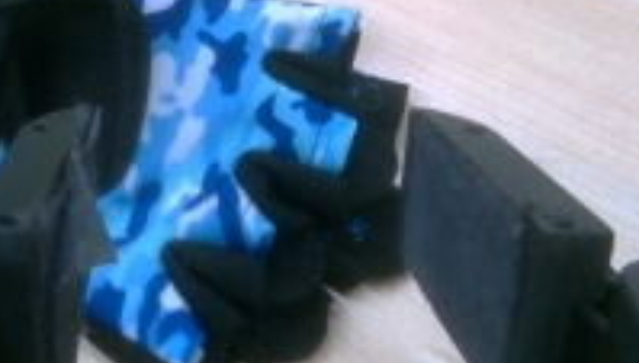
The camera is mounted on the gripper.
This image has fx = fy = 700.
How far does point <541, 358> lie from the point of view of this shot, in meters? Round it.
Close to 0.08 m.
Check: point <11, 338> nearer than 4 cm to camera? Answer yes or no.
No
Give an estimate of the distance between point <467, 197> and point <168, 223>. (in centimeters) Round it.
About 8 cm.
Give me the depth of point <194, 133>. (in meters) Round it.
That's 0.16 m.
